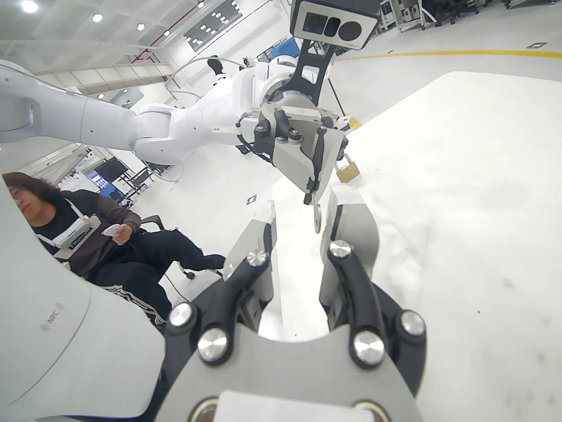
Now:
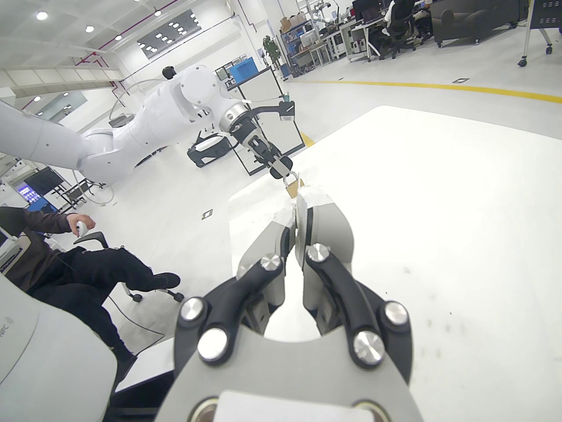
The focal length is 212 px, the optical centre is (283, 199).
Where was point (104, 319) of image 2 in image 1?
[159, 295]
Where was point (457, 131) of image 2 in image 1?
[558, 97]
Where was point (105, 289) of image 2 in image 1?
[161, 268]
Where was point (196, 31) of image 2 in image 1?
[238, 18]
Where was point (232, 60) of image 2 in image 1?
[273, 44]
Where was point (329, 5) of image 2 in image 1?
out of view
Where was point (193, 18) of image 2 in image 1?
[234, 6]
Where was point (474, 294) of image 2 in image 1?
out of view
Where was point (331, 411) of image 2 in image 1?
on the gripper
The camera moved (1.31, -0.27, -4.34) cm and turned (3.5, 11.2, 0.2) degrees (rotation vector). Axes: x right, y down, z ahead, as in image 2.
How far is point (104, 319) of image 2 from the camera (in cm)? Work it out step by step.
In image 1: (159, 295)
Lens distortion: too large to triangulate
Depth by eye ≈ 87.6 cm
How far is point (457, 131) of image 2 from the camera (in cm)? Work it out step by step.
In image 1: (558, 97)
Lens distortion: too large to triangulate
Depth by eye ≈ 41.3 cm
